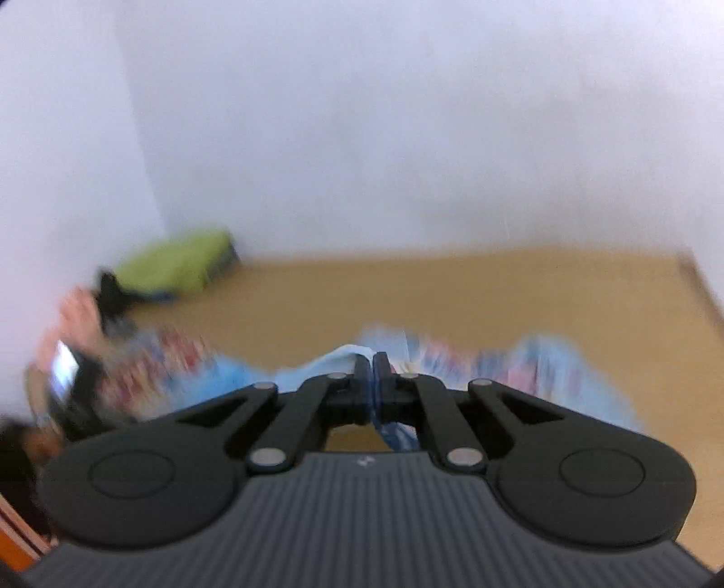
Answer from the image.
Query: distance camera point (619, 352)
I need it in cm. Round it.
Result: approximately 36 cm
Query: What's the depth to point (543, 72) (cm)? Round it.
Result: approximately 46 cm
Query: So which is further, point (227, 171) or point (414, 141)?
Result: point (227, 171)
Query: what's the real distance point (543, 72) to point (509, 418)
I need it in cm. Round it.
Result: approximately 67 cm
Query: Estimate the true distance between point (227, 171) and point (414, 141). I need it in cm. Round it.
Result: approximately 57 cm
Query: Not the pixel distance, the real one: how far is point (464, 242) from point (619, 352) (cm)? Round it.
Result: approximately 41 cm
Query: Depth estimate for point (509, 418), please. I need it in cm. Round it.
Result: approximately 7 cm
